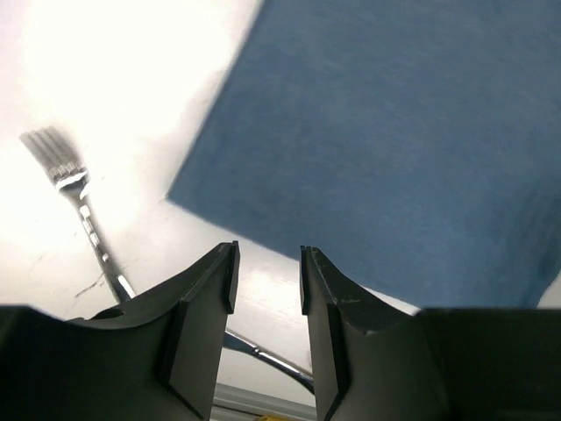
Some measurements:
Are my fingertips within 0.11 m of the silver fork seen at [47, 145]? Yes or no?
no
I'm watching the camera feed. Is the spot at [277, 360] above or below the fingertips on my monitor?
below
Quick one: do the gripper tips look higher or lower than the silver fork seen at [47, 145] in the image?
lower
